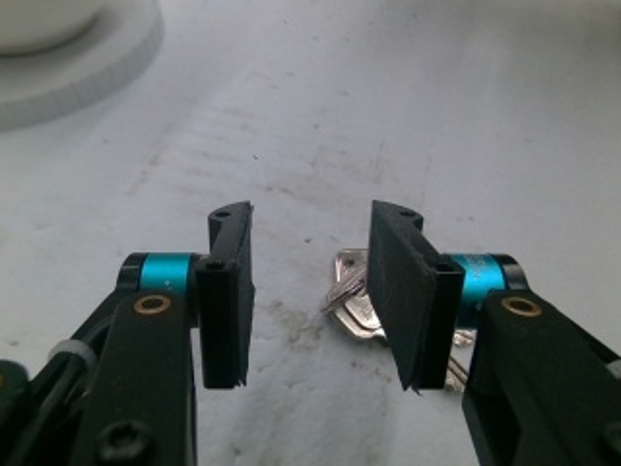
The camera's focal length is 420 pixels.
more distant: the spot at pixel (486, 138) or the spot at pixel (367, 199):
the spot at pixel (486, 138)
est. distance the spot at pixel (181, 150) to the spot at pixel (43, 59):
9 centimetres
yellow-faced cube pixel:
no yellow-faced cube in this image
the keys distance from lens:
16 centimetres
